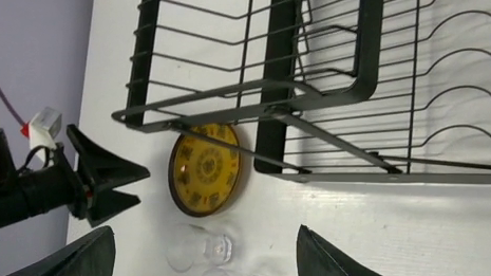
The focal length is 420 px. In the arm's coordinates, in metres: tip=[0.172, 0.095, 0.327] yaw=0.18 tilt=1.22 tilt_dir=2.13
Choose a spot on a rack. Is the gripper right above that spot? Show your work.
Rack: pixel (288, 12)
Spot straight below the gripper: (467, 251)
Error right in the image ≈ -0.154 m
Error up in the image ≈ 0.287 m
Image right, in the arm's axes = (cos(yaw), sin(yaw)) = (cos(0.18), sin(0.18)) = (0.984, 0.179)
Image up, in the arm's axes = (-sin(yaw), cos(yaw)) = (-0.179, 0.984)
Move = error right × image right + error up × image up = -0.154 × (0.984, 0.179) + 0.287 × (-0.179, 0.984) = (-0.203, 0.255) m
Target = tip + move = (0.172, 0.095) + (-0.203, 0.255) = (-0.031, 0.350) m
Distance to move = √((-0.203)² + 0.255²) = 0.326 m
Lined up (within 0.02 m)? 0.326 ≥ 0.02, so no
